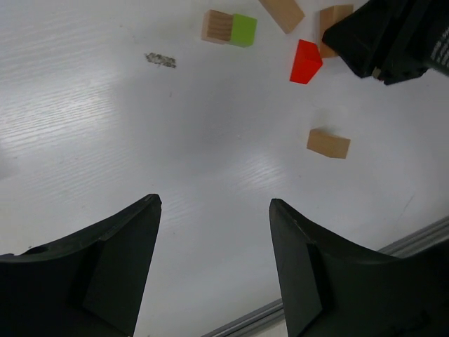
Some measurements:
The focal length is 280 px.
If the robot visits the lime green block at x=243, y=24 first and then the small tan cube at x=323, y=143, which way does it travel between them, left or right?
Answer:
right
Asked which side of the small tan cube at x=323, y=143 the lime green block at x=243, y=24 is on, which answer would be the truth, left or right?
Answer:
left
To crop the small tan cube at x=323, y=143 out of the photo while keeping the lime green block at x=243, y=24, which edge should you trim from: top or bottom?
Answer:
bottom
